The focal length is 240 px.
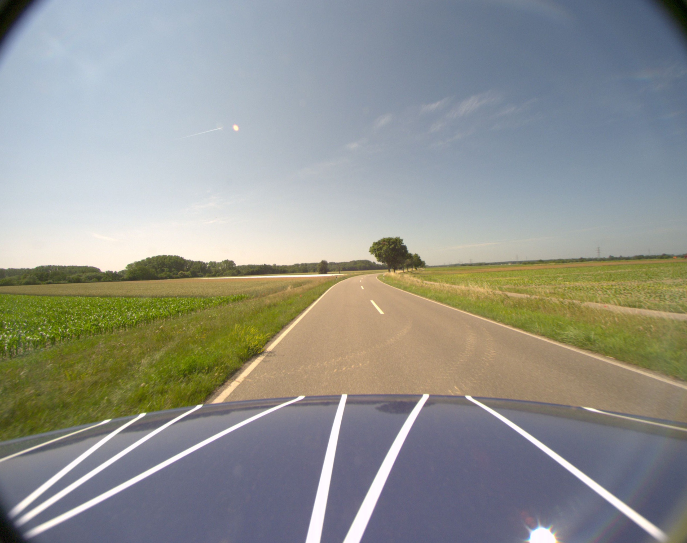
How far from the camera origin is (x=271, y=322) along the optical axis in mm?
7696

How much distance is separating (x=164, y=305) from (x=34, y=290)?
207 ft

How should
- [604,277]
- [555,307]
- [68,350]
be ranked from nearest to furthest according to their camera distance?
[68,350] < [555,307] < [604,277]

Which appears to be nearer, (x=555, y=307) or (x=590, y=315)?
(x=590, y=315)

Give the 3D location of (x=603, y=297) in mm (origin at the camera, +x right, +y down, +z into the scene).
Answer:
(16548, 1475, 15453)

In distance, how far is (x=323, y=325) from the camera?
297 inches

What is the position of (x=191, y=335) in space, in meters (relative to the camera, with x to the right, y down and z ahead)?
(-4.49, 1.77, 7.06)

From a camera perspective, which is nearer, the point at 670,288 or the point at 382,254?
the point at 670,288

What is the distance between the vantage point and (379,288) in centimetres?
2201

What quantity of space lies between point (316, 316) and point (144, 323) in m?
8.56

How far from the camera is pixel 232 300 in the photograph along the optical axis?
18762 mm

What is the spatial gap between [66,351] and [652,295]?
31.0m

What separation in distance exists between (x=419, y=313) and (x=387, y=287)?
569 inches

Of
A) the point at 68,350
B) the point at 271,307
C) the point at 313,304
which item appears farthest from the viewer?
the point at 313,304

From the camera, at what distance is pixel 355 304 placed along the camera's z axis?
12.0 meters

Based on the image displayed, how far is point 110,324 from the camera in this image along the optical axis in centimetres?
1106

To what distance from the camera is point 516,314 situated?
823 centimetres

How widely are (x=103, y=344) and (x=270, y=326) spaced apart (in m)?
5.39

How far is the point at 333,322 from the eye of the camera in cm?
788

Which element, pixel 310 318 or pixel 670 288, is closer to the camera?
pixel 310 318

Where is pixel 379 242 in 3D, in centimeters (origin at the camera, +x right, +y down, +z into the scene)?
(923, -841, 6439)

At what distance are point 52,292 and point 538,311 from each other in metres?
68.8

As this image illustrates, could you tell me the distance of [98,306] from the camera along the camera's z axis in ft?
71.7
